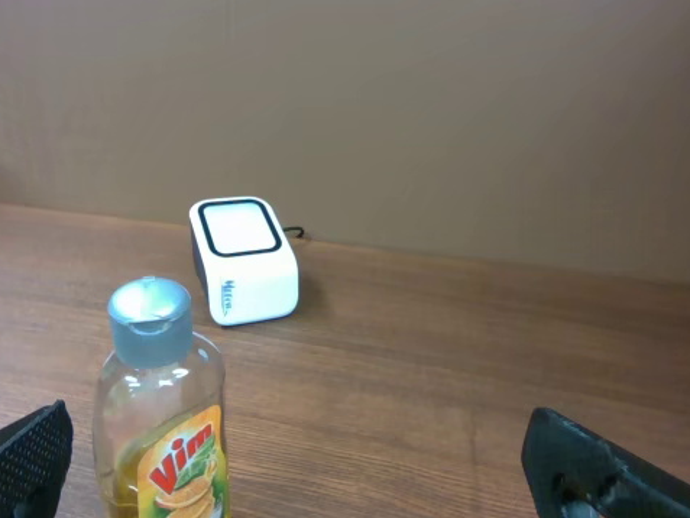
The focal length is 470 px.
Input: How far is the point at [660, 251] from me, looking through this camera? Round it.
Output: 61 centimetres from the camera.
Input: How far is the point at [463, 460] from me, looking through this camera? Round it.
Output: 33 centimetres from the camera.
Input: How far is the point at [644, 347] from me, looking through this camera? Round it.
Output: 48 centimetres from the camera.
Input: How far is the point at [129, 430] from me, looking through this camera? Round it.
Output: 18 centimetres from the camera.
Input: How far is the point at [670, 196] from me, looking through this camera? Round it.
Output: 58 centimetres from the camera.
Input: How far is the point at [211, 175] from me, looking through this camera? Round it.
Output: 62 centimetres from the camera.
